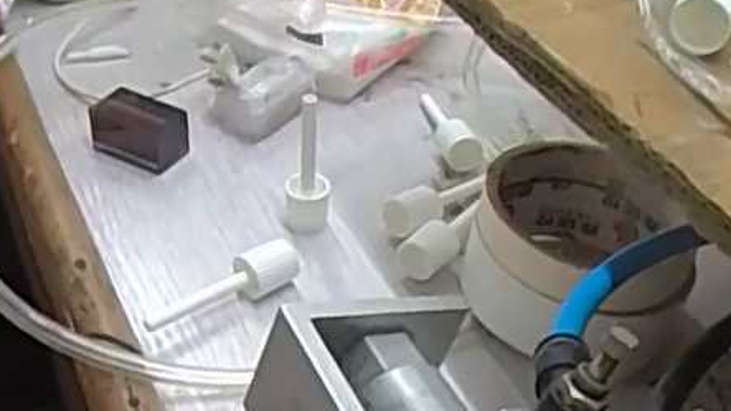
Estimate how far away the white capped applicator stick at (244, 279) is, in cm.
37.7
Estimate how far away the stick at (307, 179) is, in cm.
40.3
